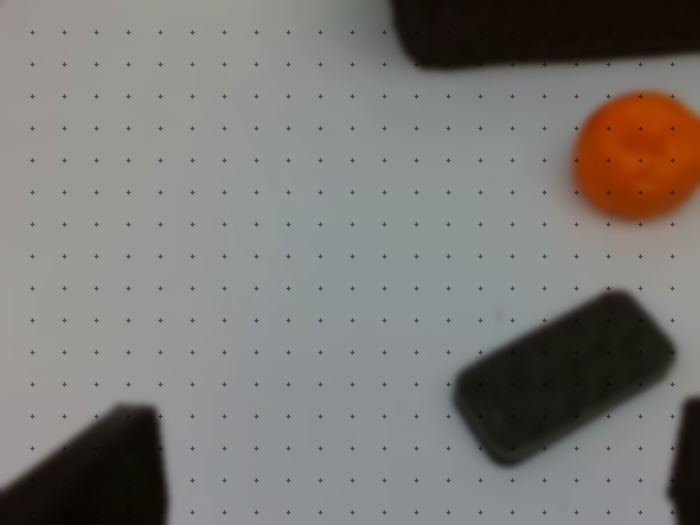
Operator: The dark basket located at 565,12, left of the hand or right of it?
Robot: Right.
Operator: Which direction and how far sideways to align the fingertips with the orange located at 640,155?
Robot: Right: 133 mm.
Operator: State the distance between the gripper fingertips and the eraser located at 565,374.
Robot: About 270 mm.
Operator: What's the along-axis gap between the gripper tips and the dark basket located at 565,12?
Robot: About 396 mm.
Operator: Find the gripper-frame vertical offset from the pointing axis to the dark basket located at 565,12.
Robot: Up: 21 mm.
